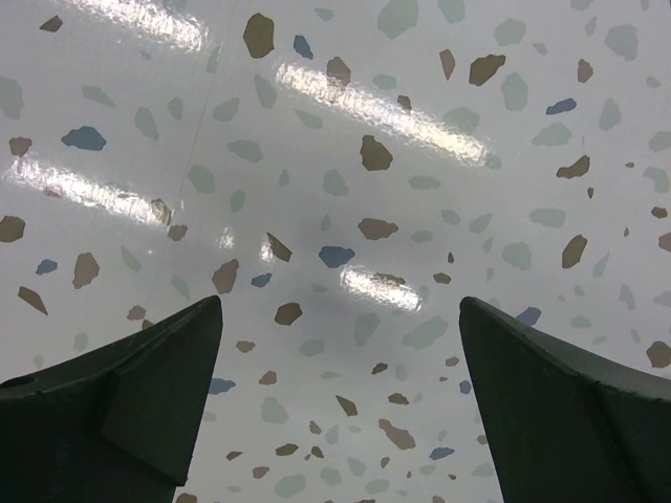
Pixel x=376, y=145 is 0.0 cm above the table.
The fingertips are 7.6 cm off the table.
